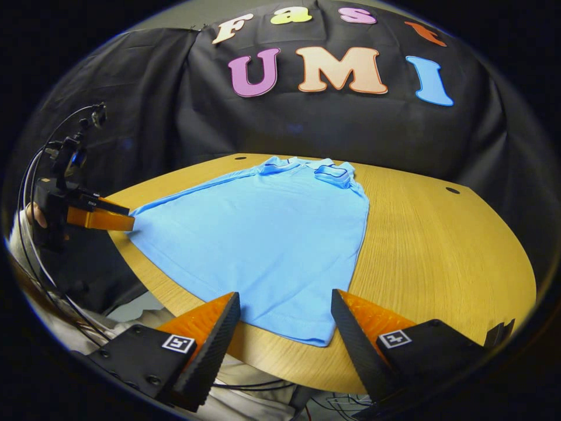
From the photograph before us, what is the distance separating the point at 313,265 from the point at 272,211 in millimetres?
149

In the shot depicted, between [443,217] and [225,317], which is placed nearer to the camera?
[225,317]

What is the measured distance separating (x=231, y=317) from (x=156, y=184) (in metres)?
0.591

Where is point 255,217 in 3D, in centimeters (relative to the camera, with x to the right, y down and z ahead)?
(-4.2, 1.3, 30.9)

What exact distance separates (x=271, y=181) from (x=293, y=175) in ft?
0.257

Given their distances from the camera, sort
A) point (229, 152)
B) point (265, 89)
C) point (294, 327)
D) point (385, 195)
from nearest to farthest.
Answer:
1. point (294, 327)
2. point (385, 195)
3. point (265, 89)
4. point (229, 152)

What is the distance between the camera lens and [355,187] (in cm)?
41.1

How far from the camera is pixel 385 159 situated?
25.96 inches

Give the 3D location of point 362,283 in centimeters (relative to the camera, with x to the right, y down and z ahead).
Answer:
(8.8, 8.8, 17.1)

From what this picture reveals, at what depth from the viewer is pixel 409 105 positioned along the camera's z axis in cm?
48.4

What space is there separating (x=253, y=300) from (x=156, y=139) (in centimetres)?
106.2

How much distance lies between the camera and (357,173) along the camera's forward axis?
0.558 m

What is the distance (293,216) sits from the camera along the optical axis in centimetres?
30.9

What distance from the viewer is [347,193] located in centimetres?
39.7

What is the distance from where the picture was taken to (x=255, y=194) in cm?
40.0

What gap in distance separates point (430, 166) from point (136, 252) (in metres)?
0.960

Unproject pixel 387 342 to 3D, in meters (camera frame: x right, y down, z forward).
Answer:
(0.051, 0.071, 0.055)

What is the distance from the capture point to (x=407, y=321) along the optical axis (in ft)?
0.244

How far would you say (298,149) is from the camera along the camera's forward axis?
0.818 meters

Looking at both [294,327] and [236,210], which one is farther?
[236,210]

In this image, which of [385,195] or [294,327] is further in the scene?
[385,195]

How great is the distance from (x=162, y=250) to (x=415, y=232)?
0.396 meters

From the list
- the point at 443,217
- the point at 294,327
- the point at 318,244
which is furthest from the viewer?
the point at 443,217
